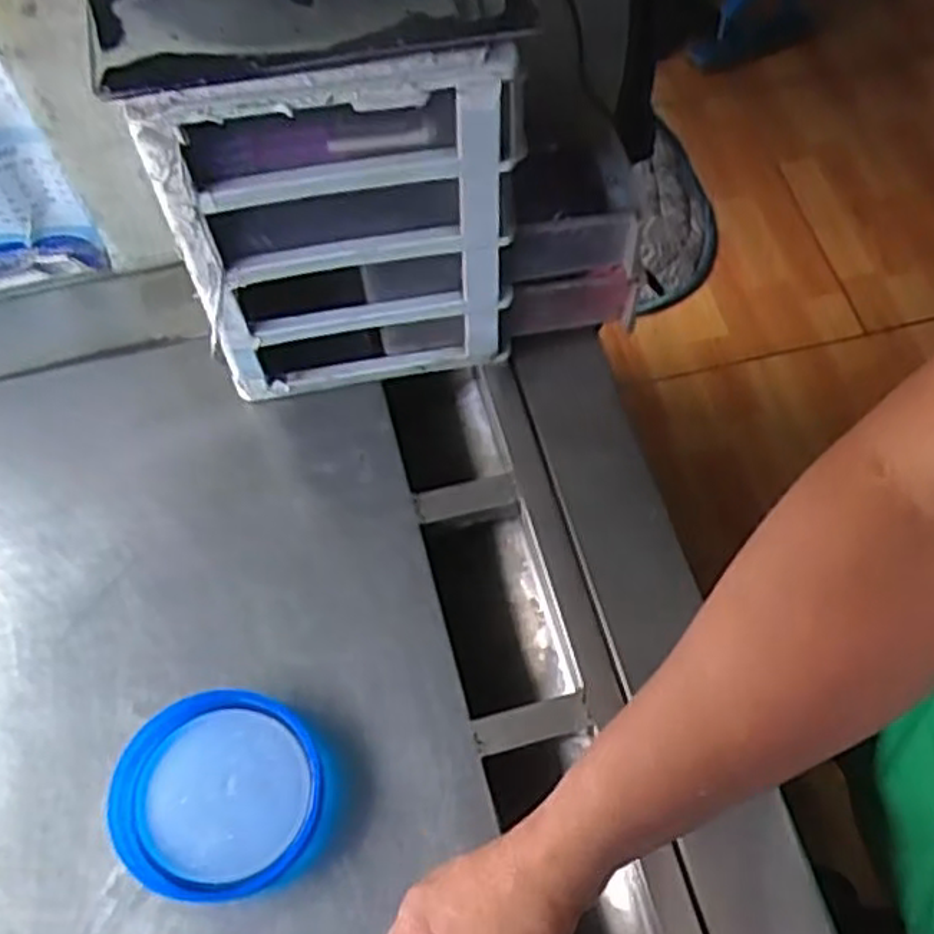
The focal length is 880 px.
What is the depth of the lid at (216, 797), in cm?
55.6
